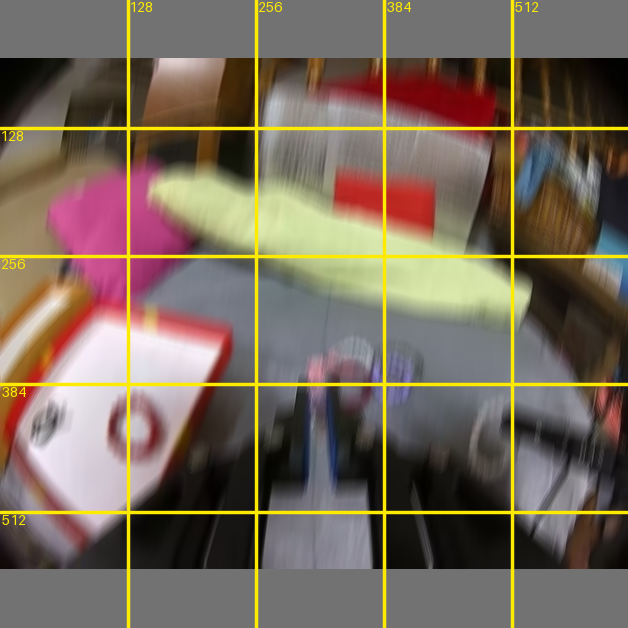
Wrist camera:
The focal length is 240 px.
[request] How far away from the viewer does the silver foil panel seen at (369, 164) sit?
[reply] Somewhere near 77.1 centimetres.
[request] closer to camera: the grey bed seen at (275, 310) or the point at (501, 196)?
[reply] The grey bed seen at (275, 310), I think.
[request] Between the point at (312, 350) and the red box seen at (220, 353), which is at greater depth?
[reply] It would be the point at (312, 350).
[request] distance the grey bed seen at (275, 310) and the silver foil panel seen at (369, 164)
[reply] Approximately 79.1 centimetres.
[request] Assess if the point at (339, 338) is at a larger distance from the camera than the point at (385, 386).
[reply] Yep
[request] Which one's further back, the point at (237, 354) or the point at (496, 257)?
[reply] I'd go with the point at (496, 257).
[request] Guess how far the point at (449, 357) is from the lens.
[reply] 31.5 centimetres from the camera.
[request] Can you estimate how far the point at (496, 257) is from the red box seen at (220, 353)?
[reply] I'd say 121.3 centimetres.
